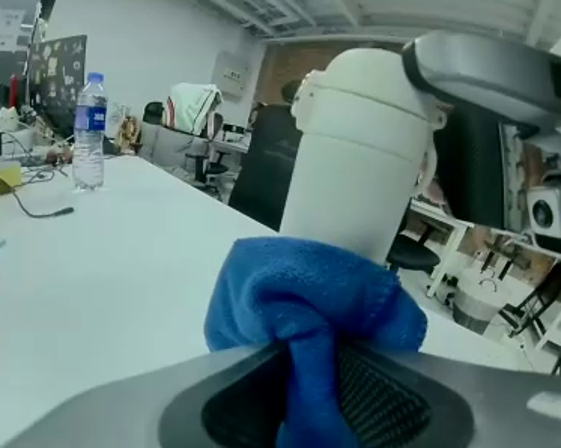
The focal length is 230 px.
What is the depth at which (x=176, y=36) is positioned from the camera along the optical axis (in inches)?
99.00

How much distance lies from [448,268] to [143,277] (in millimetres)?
2595

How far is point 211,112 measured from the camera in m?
1.655

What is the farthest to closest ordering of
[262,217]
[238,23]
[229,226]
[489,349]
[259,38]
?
[259,38] > [238,23] > [262,217] > [229,226] > [489,349]

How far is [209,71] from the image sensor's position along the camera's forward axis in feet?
10.095

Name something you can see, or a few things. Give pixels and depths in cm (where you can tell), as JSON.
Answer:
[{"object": "white cylindrical lidded drink container", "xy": [360, 149]}, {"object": "cloth", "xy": [312, 316], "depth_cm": 9.3}]

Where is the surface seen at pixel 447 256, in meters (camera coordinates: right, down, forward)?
(1.439, 0.279, 1.659)

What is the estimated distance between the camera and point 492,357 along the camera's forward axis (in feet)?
0.679

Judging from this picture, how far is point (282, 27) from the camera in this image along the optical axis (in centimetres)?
307.4

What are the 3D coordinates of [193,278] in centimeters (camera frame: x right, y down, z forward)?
(-10.1, 6.3, 25.3)

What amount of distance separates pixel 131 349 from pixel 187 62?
3.788 meters

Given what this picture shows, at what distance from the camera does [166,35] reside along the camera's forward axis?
2.412 meters

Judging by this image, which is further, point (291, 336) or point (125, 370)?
point (125, 370)

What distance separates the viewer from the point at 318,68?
2.948 metres

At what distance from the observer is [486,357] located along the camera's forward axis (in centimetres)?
20.8

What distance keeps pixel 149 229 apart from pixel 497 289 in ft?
6.944

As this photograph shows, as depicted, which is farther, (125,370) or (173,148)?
(173,148)
